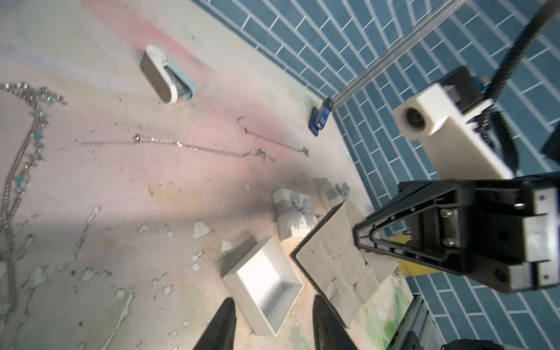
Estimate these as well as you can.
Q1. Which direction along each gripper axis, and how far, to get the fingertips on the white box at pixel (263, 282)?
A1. left: 1.3 cm / down: 12.0 cm / forward: 10.5 cm

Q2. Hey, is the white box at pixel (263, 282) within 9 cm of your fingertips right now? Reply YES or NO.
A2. NO

